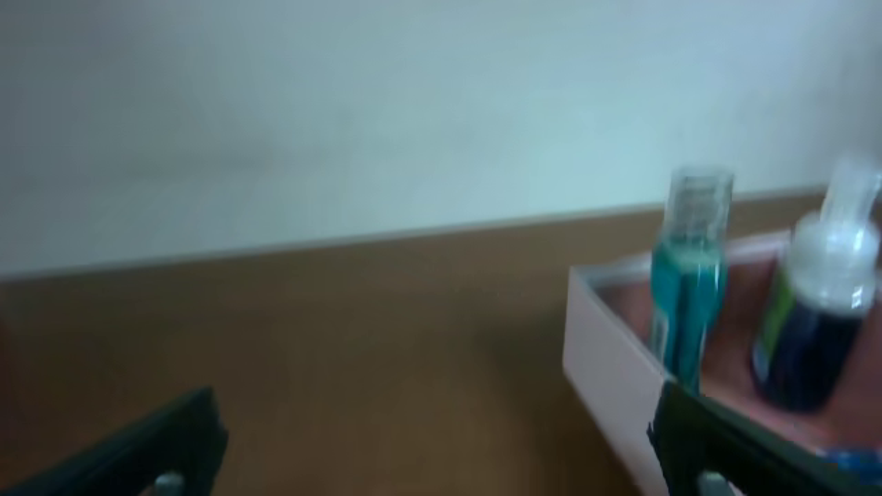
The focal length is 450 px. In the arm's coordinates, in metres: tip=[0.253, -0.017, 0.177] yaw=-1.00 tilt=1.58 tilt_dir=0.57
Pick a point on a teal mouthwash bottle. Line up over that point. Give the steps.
Teal mouthwash bottle: pixel (686, 276)
Spot straight below the gripper: below the picture
Gap right in the picture ~ 0.135 m
Gap up in the picture ~ 0.149 m
Picture right, in the arm's axes = (cos(yaw), sin(yaw)) = (cos(-1.00), sin(-1.00)) = (0.540, -0.841)
Picture up, in the arm's axes = (-sin(yaw), cos(yaw)) = (0.841, 0.540)
Move = gap right * picture right + gap up * picture up = 0.135 * (0.540, -0.841) + 0.149 * (0.841, 0.540) = (0.198, -0.033) m
New position = tip + move = (0.253, -0.017) + (0.198, -0.033) = (0.451, -0.050) m
Distance to move = sqrt(0.198**2 + (-0.033)**2) = 0.201 m
Lined up to begin with (within 0.02 m)? 0.201 >= 0.02, so no
